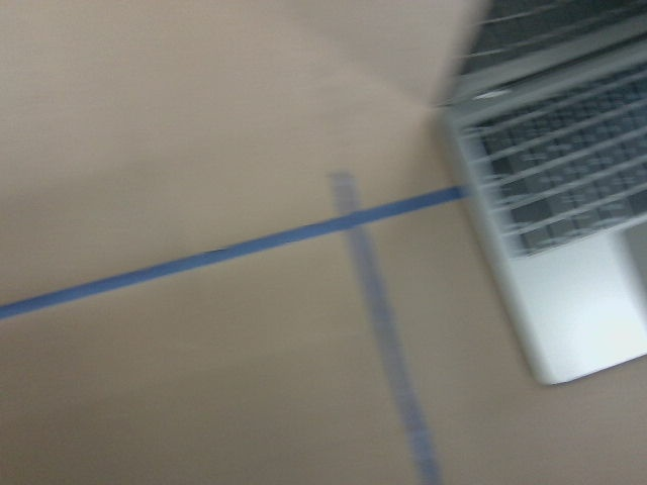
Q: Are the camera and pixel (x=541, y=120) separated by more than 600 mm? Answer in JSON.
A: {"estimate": false}
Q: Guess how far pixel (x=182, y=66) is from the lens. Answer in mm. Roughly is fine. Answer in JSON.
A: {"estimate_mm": 346}
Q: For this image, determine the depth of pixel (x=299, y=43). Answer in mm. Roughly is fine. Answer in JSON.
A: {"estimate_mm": 343}
